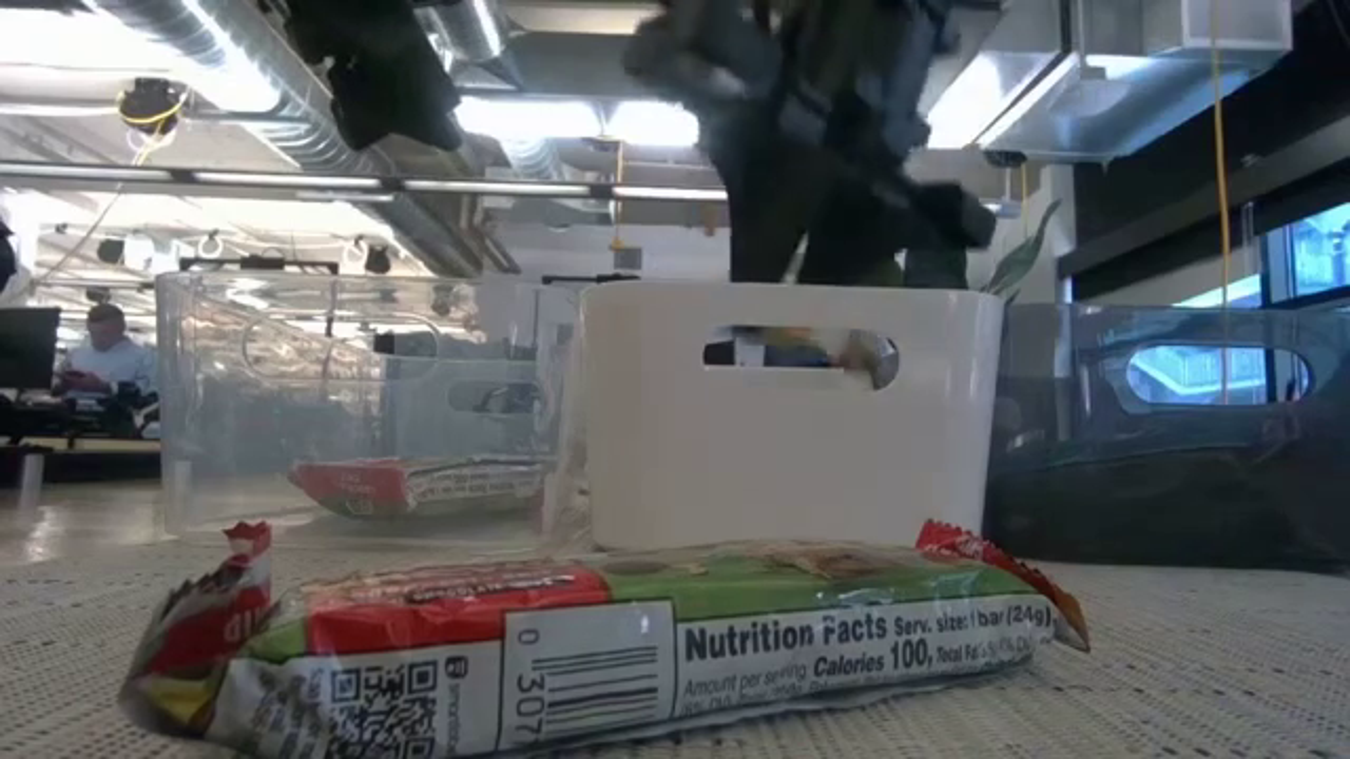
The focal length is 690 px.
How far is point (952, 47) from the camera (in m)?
0.280
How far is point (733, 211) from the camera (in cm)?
28.4
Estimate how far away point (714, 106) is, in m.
0.325
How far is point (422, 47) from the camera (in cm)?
35.7
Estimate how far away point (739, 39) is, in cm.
22.2
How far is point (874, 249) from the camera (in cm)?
28.6
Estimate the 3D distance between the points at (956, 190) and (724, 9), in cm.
14.3
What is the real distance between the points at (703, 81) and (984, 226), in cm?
14.7
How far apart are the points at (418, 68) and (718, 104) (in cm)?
15.9
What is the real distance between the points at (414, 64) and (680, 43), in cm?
19.6
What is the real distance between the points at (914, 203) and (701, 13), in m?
0.150
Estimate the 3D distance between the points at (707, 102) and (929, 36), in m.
0.099
